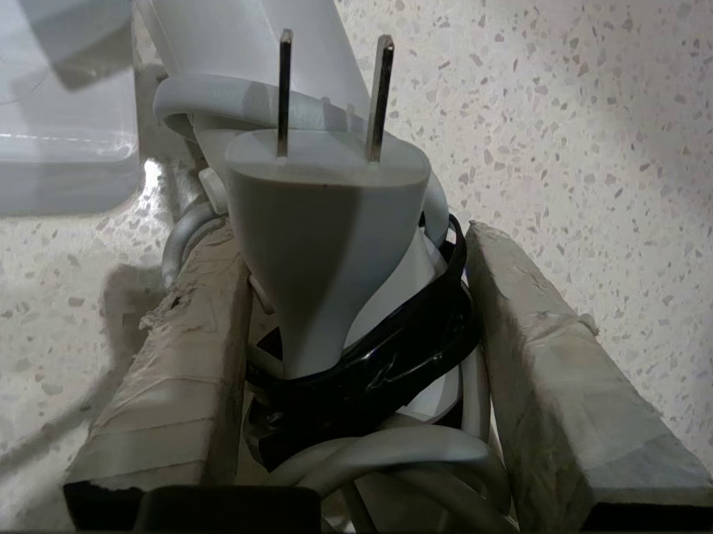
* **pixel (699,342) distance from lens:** 9 inches.
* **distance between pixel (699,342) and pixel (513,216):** 4 inches.
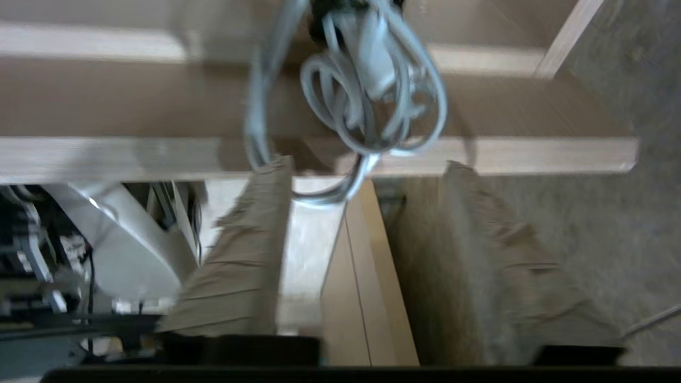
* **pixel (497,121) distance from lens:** 8 inches.
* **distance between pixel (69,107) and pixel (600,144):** 11 inches.
